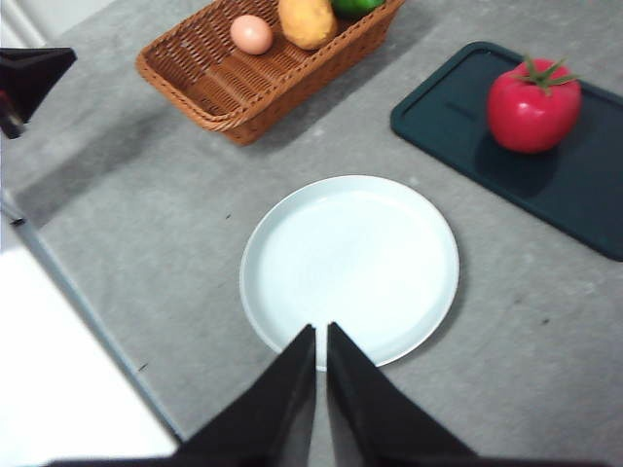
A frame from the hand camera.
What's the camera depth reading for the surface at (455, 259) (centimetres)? 36.2 cm
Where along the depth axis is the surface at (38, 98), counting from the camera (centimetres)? 43.2 cm
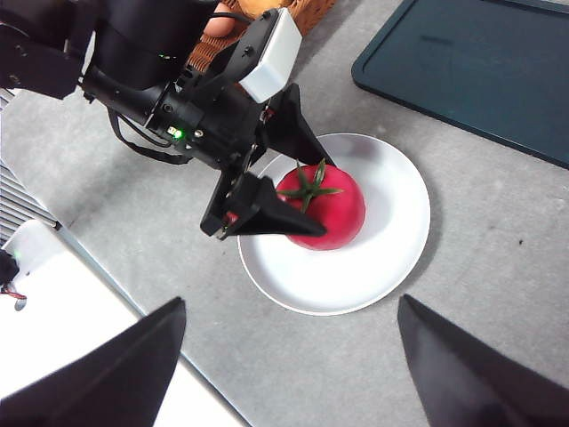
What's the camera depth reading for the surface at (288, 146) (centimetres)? 34.6 cm
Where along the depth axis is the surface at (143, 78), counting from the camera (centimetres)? 24.0 cm
